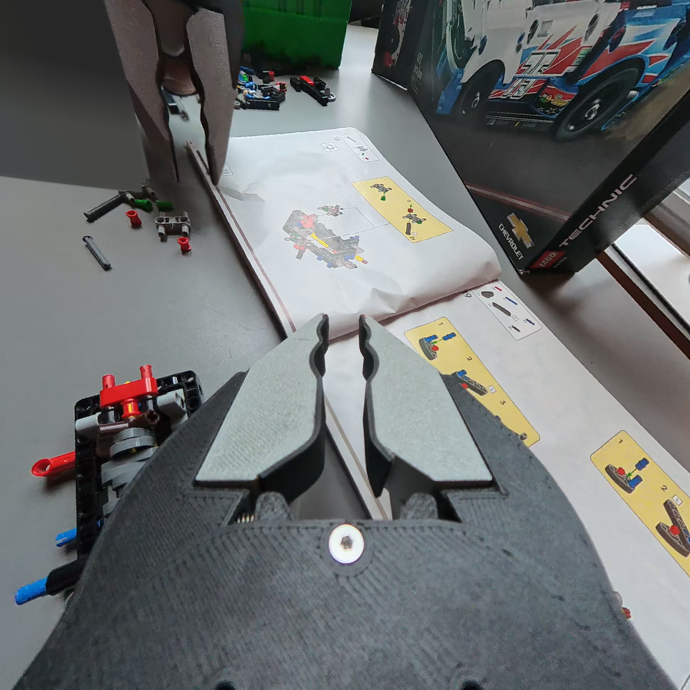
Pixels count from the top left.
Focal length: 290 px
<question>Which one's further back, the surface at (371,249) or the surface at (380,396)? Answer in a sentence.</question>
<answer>The surface at (371,249) is farther.</answer>
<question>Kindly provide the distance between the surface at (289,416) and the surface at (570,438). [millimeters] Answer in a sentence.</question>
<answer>That's roughly 193mm.</answer>
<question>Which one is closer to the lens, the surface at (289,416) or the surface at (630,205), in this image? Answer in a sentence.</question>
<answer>The closer one is the surface at (289,416).</answer>
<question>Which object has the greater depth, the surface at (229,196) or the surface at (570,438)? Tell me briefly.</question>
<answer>The surface at (229,196), I'd say.</answer>
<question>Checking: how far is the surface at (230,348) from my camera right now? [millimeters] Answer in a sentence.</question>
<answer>It's about 184mm away.</answer>
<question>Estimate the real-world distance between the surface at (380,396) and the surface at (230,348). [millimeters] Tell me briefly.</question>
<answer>approx 129mm</answer>
